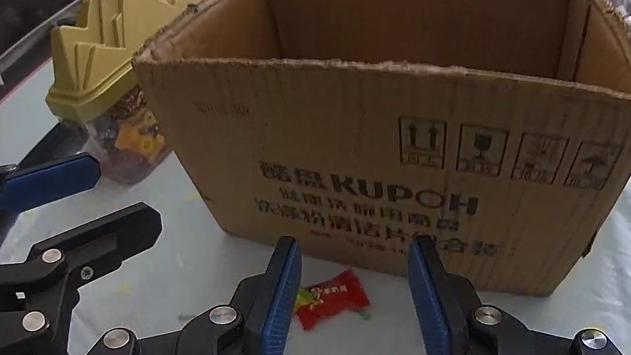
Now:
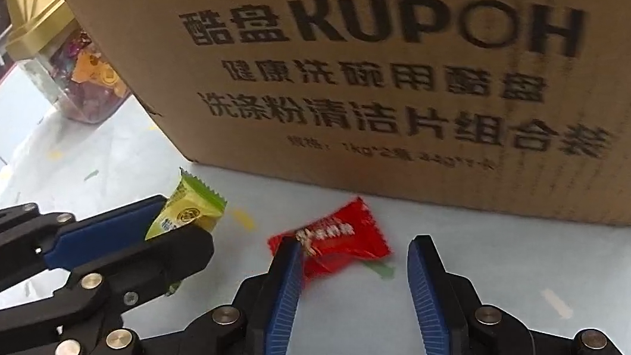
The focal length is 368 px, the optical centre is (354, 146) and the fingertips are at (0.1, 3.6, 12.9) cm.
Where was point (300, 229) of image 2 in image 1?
[312, 286]
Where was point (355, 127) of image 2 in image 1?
[354, 231]
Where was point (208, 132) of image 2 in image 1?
[251, 219]
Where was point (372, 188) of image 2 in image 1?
[359, 263]
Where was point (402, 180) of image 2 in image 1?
[379, 260]
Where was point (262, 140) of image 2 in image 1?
[291, 229]
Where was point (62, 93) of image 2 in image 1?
[101, 152]
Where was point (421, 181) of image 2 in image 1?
[390, 262]
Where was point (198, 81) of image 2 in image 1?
[257, 193]
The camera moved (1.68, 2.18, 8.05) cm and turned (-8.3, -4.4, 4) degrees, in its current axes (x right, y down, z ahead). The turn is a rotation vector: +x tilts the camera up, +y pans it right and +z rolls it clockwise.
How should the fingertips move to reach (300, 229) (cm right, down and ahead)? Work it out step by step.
Same point in image 1: (312, 286)
Lens distortion: small
With the camera's turn undone = (312, 286) rotated by (8.3, 4.4, -4) degrees = (349, 229)
Parallax in x = 349 − 300 = 49 px
Pixels from centre = 349 − 354 = -5 px
Depth = (focal length × move right − pixels from centre × move ahead) / parallax = (368 × 1.68 − (-5) × 8.05) / 49 = (618.24 − (-40.25)) / 49 = 658.49 / 49 = 13.4 cm
Right of the camera = (x − centre x) × depth / focal length = (300 − 354) × 13.4 / 368 = -2.0 cm
Down from the camera = (y − centre y) × depth / focal length = (229 − 146) × 13.4 / 368 = 3.0 cm
Offset = (right, down, depth) − fingertips = (-2.0, 3.0, 13.4) − (0.1, 3.6, 12.9) = (-2.1, -0.6, 0.5) cm
If I closed now, would that point be between the fingertips? maybe
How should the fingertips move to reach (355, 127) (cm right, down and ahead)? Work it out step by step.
Same point in image 1: (354, 231)
Lens distortion: small
With the camera's turn undone = (354, 231) rotated by (8.3, 4.4, -4) degrees = (386, 175)
Parallax in y = 175 − 127 = 48 px
Pixels from centre = 175 − 146 = 29 px
Depth = (focal length × move down − pixels from centre × move ahead) / parallax = (368 × 2.18 − 29 × 8.05) / 48 = (802.24 − 233.45) / 48 = 568.79 / 48 = 11.8 cm
Right of the camera = (x − centre x) × depth / focal length = (355 − 354) × 11.8 / 368 = 0.0 cm
Down from the camera = (y − centre y) × depth / focal length = (127 − 146) × 11.8 / 368 = -0.6 cm
Offset = (right, down, depth) − fingertips = (0.0, -0.6, 11.8) − (0.1, 3.6, 12.9) = (-0.1, -4.2, -1.1) cm
If I closed now, would that point be between the fingertips? no
